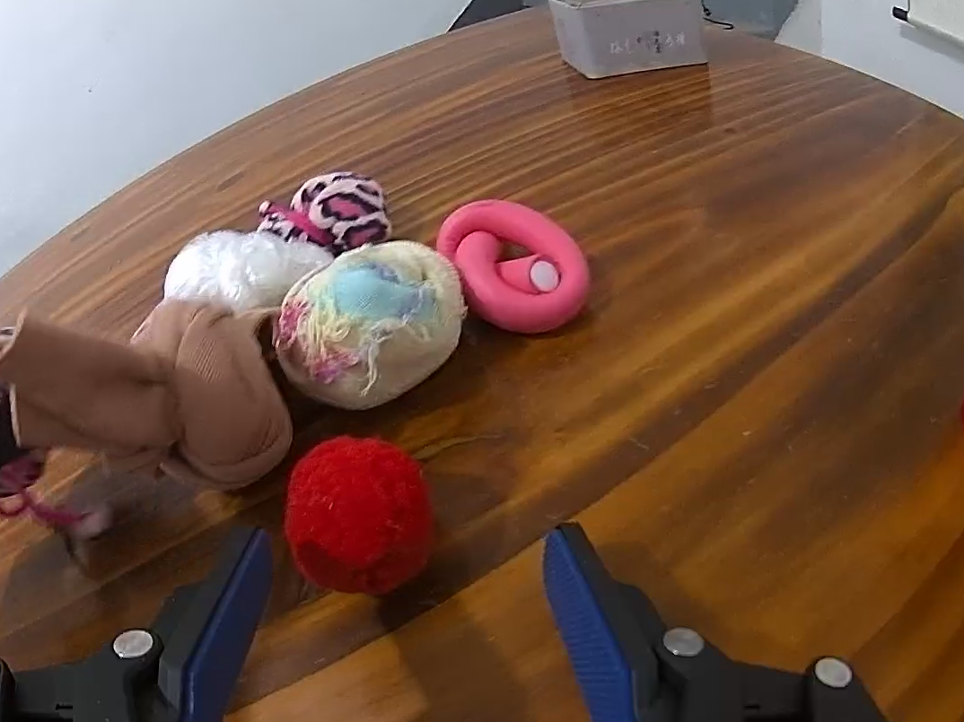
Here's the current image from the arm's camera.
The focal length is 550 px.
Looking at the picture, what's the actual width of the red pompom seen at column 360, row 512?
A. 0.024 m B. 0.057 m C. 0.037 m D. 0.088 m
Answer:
C.
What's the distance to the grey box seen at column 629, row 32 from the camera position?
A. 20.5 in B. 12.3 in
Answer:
B.
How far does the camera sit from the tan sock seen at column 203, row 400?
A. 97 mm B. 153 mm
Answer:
B.
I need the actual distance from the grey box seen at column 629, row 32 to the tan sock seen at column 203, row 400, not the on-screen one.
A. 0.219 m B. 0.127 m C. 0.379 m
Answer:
C.
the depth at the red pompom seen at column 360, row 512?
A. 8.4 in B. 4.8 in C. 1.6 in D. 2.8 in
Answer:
B.
